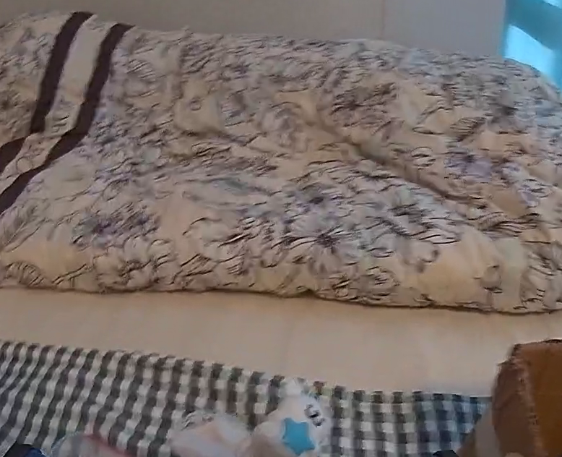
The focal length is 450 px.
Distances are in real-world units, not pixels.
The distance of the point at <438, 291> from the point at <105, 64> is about 75.6 cm.
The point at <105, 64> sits 82.8 cm from the camera.
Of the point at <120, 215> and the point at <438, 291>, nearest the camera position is the point at <438, 291>.
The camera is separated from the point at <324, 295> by 49.7 cm.
